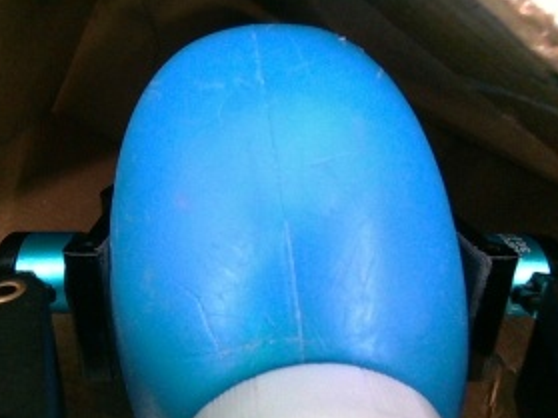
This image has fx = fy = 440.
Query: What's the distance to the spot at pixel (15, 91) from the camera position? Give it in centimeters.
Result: 12.8 cm
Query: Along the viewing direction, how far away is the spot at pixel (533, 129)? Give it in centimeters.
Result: 9.1 cm
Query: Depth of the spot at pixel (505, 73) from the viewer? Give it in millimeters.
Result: 70 mm
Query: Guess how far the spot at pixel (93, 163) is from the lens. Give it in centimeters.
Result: 17.4 cm
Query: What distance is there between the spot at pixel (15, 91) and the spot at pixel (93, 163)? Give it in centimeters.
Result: 5.0 cm
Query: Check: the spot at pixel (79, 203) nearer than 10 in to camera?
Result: Yes
